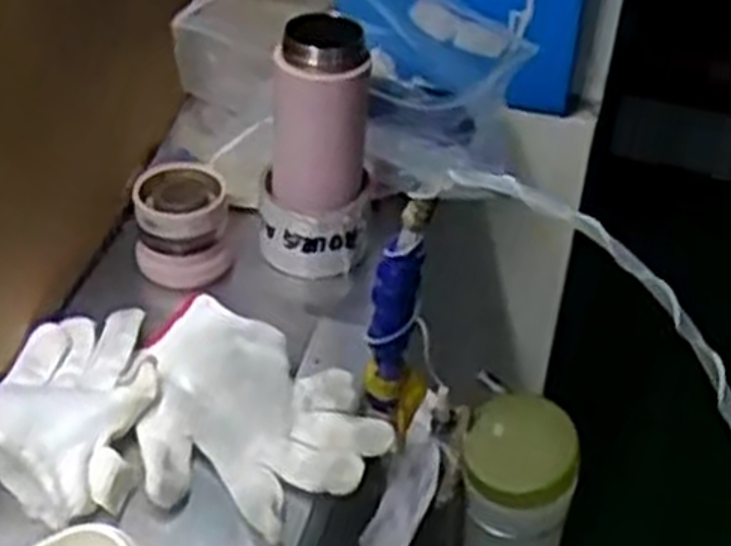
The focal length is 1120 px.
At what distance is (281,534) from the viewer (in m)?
0.63

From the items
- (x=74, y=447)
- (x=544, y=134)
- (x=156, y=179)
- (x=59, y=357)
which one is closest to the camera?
(x=74, y=447)

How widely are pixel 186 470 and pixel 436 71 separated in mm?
436

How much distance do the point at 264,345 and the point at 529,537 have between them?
0.22 metres

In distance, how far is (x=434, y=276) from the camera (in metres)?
1.28

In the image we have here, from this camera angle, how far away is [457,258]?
4.109 feet

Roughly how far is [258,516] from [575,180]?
54.1 cm

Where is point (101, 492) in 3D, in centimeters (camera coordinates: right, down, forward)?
(-15.0, 12.5, 63.9)

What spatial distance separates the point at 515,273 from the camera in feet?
3.48

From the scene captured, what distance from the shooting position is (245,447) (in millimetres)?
681

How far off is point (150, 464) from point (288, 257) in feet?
0.68

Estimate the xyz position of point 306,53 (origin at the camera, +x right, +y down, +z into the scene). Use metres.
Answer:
(-0.038, -0.143, 0.728)

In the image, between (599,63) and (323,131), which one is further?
(599,63)

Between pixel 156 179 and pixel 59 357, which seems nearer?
pixel 59 357

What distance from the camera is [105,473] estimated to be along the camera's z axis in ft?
2.11

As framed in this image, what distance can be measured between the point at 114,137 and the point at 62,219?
0.09 metres

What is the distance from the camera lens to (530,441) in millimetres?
741

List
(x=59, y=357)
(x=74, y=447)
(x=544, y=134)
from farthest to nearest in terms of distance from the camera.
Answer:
(x=544, y=134)
(x=59, y=357)
(x=74, y=447)

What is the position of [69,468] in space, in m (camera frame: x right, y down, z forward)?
(-0.168, 0.111, 0.635)

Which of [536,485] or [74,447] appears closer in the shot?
[74,447]

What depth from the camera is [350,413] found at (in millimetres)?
688

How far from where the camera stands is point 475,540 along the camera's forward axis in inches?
30.64

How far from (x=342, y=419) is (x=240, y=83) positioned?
1.161 ft
